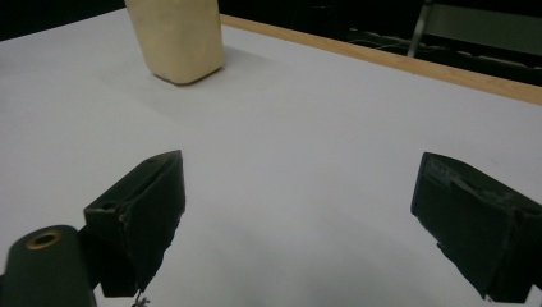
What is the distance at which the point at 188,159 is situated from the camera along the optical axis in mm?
248

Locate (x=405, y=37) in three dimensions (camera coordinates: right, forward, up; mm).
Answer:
(975, 1990, 832)

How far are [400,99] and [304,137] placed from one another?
0.13m

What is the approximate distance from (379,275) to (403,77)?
0.27 m

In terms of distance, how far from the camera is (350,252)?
0.18 metres

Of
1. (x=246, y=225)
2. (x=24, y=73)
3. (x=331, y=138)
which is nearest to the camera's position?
(x=246, y=225)

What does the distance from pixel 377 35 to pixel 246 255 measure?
2.27 m

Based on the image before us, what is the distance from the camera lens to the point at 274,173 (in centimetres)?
23.3

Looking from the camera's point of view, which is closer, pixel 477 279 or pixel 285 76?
pixel 477 279

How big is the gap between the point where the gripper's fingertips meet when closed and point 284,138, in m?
0.15

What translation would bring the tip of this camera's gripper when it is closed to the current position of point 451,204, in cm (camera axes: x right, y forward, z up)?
(4.1, -3.7, -0.7)

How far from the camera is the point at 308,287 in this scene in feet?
0.54

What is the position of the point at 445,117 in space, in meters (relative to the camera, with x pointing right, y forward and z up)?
(0.180, 0.285, 0.037)

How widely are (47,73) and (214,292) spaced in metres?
0.40

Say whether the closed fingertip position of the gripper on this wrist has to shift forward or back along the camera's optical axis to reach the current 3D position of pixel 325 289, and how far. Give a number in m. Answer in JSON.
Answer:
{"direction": "forward", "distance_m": 0.051}

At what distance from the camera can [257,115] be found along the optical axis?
29.5 centimetres

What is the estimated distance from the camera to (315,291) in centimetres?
16.3

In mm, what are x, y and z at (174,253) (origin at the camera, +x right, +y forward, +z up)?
(-63, 182, -66)

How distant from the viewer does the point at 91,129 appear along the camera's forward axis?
28.4 cm

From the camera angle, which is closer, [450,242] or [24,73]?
[450,242]

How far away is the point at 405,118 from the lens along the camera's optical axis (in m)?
0.28

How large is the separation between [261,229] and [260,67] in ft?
0.83

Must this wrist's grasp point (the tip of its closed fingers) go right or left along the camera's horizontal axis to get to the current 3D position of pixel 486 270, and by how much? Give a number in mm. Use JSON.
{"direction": "right", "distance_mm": 42}

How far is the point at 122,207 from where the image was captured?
6.1 cm

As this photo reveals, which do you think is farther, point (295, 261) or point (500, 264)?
point (295, 261)

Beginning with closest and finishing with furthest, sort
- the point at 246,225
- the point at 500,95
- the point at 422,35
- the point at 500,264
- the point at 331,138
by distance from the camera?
the point at 500,264, the point at 246,225, the point at 331,138, the point at 500,95, the point at 422,35

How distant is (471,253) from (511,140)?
0.26 meters
